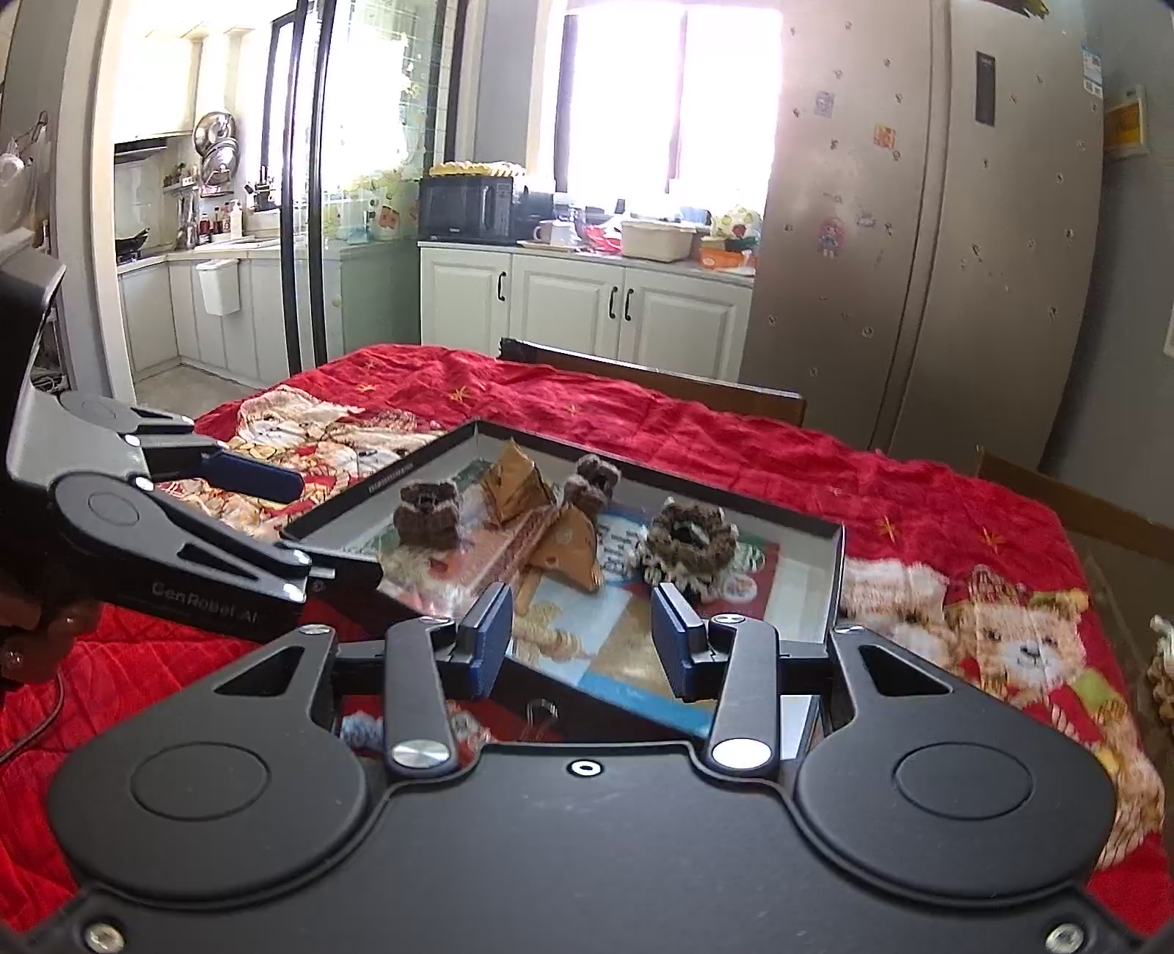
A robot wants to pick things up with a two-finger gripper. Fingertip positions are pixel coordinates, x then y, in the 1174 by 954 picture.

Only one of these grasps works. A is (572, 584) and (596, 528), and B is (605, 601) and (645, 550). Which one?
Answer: A

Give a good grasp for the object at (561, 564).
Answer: [[531, 574], [609, 532]]

